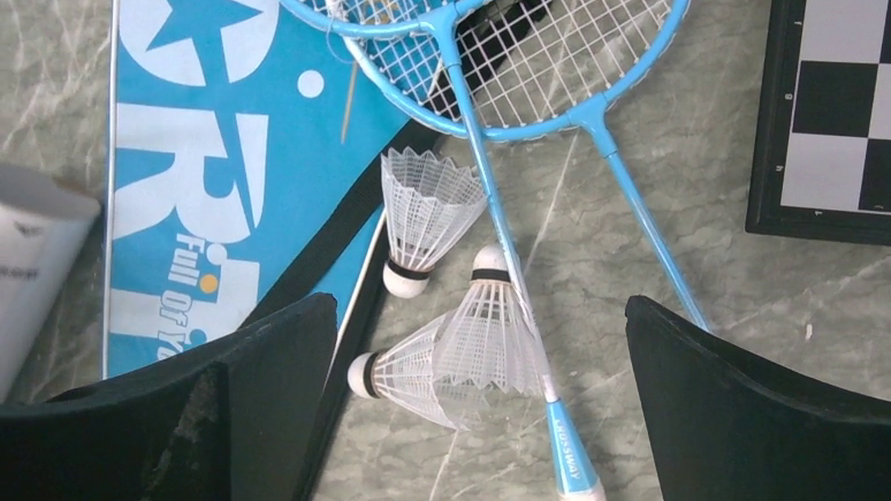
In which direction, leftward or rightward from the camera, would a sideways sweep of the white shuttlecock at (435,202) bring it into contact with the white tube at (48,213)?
leftward
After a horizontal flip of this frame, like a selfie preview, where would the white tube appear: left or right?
right
